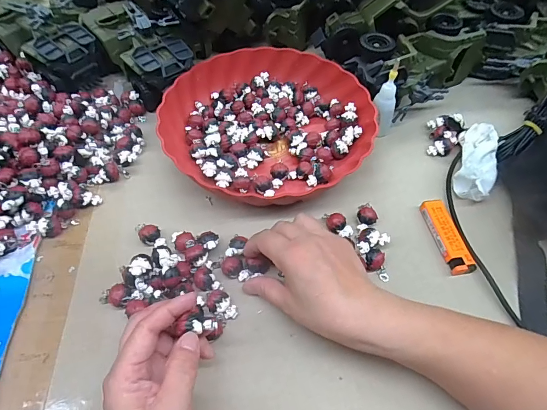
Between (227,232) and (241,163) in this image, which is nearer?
(227,232)

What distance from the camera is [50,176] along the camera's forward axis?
1.314 feet

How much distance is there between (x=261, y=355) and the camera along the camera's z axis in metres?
0.318

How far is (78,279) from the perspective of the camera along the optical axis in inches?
13.89

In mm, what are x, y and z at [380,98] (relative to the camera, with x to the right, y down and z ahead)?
(127, -127, 443)

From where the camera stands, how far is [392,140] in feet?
1.532

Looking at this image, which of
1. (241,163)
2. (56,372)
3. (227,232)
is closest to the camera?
(56,372)

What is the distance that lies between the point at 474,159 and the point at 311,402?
31.1 centimetres

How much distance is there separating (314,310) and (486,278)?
7.20 inches

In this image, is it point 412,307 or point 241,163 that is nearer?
point 412,307

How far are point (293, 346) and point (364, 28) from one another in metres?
0.399

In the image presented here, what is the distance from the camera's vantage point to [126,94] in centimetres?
48.9

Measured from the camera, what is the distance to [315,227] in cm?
32.5

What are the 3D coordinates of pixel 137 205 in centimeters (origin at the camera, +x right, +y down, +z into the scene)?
(-14.8, 0.1, 40.3)

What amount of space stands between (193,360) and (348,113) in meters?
0.330

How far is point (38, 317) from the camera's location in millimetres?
331

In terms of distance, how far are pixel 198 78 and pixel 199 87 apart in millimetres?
12

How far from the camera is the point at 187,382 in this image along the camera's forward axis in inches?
9.39

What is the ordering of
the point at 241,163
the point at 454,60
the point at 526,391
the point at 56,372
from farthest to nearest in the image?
the point at 454,60
the point at 241,163
the point at 56,372
the point at 526,391

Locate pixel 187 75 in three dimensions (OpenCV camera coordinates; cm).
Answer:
(-11.0, -16.4, 47.2)

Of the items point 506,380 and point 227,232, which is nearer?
point 506,380

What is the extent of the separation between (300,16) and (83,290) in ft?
1.541

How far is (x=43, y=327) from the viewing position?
32.5 centimetres
